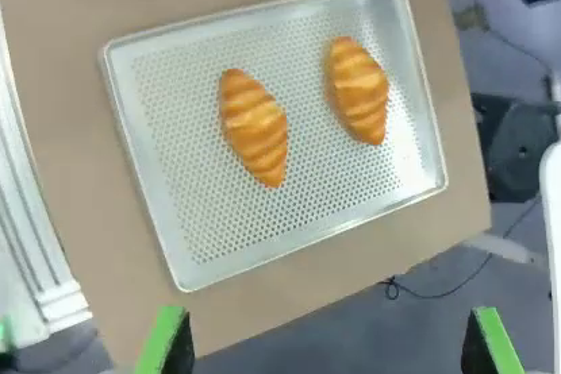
Judging by the image, how wide do you think the bread located at 253,118 is?
Approximately 7.1 cm.
How long is the bread located at 253,118 in reality?
Somewhere around 13.3 cm.
Give the 3D distance separating the tray located at 219,223 and the bread located at 253,118.
roughly 13.8 cm
